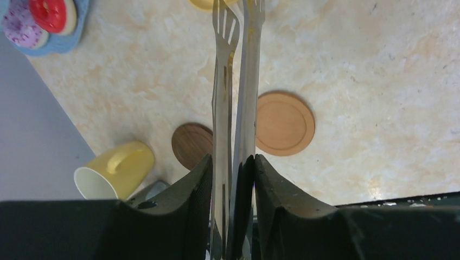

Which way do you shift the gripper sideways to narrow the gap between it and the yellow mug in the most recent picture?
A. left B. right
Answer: A. left
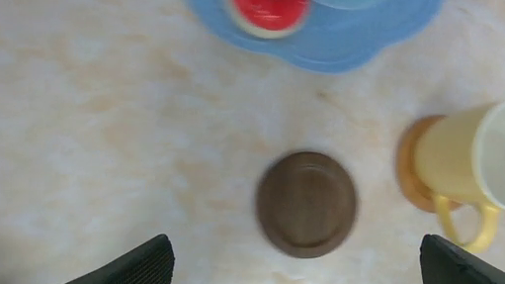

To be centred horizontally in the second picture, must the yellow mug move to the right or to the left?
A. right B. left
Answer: B. left
